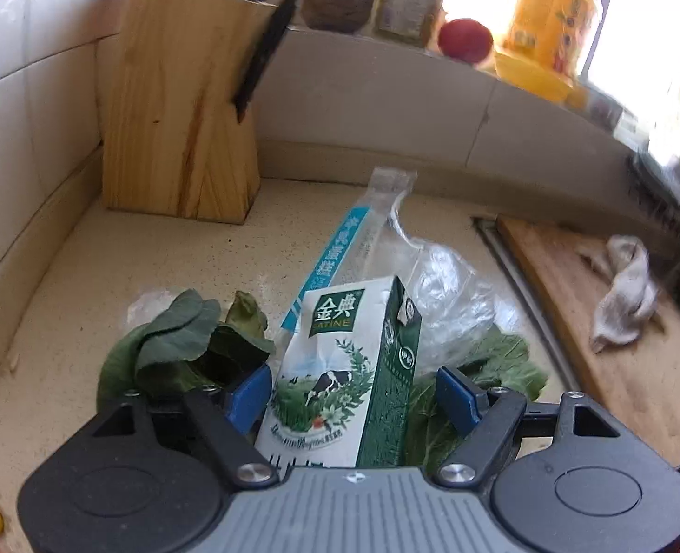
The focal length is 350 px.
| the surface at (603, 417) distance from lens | 6.5 cm |
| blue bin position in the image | Blue bin not visible |
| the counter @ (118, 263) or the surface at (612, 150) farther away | The surface at (612, 150) |
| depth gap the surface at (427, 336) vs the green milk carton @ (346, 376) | 4.3 cm |
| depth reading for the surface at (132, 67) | 21.2 cm |
